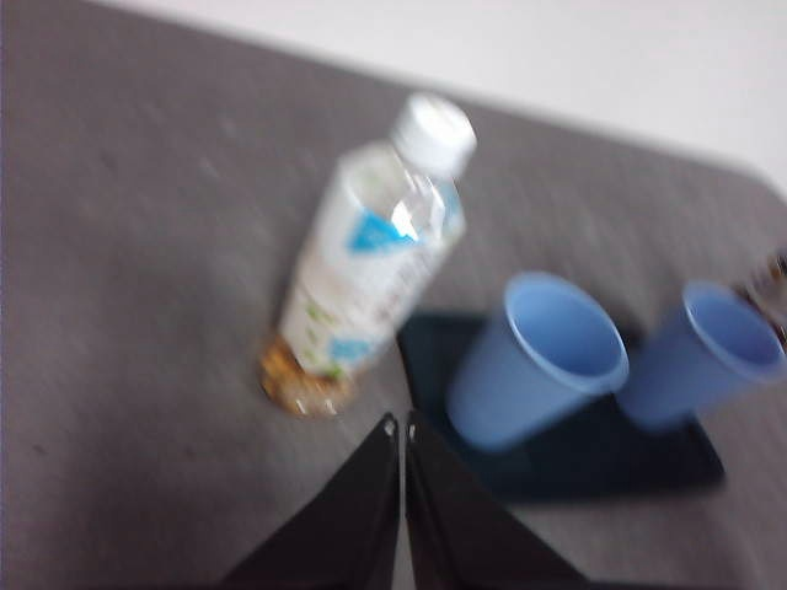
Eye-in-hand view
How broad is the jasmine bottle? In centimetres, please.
6.3cm.

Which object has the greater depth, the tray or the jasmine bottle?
The tray.

